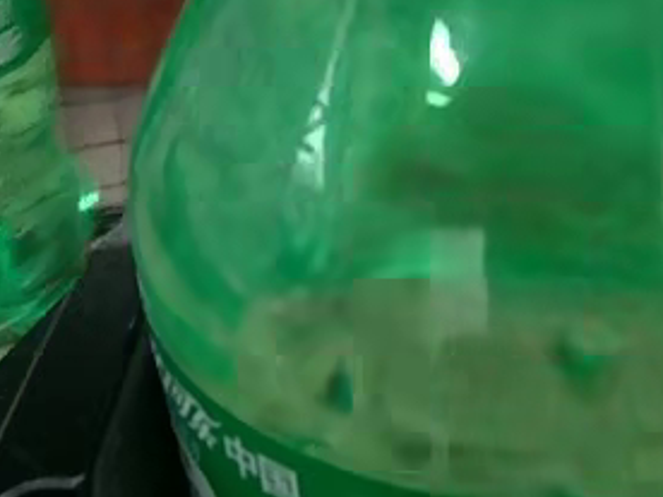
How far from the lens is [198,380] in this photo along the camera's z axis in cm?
6.2

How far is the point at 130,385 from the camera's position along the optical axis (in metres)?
0.070

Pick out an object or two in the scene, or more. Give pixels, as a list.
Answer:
- held bottle [551,286]

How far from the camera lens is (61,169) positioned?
0.221 metres

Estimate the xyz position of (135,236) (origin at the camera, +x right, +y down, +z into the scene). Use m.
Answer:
(-0.013, -0.001, 0.066)

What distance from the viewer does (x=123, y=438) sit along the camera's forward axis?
0.068 metres

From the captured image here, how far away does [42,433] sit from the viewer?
0.220 feet

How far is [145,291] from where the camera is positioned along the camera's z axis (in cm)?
6.6

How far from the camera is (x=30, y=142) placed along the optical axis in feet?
0.670

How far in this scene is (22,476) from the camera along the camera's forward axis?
6.5cm
